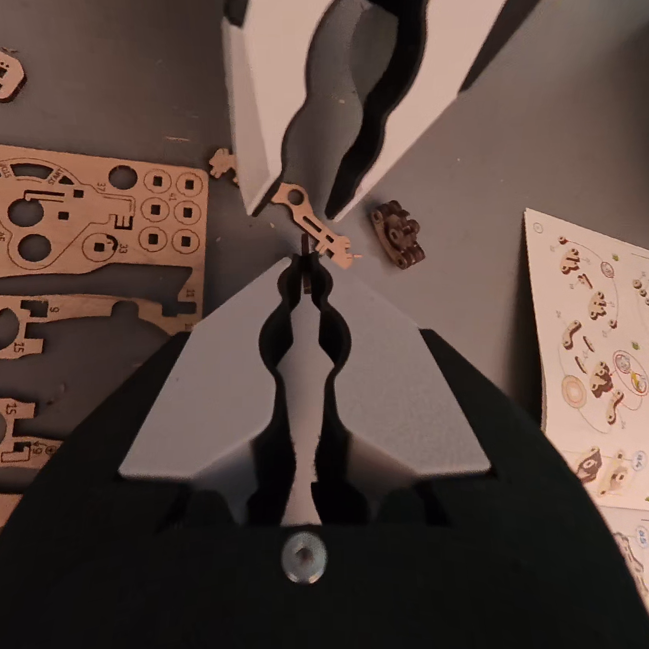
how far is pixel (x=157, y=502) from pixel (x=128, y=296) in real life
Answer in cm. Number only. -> 10.3
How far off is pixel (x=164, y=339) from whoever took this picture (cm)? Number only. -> 14.7
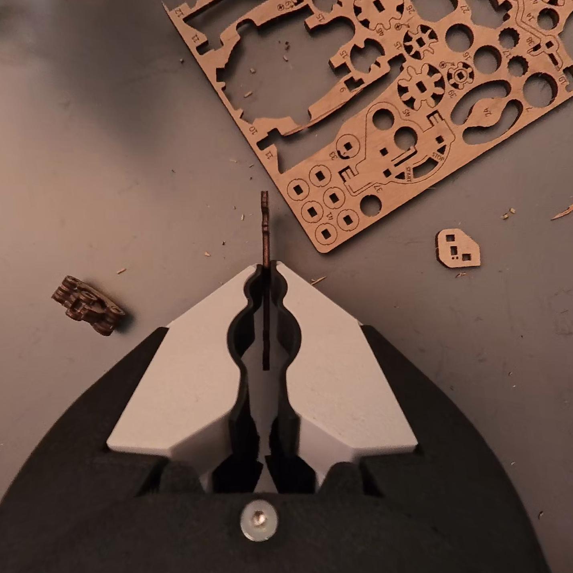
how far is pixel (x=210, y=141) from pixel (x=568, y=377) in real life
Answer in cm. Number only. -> 20.6
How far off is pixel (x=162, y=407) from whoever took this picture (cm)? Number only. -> 7.0
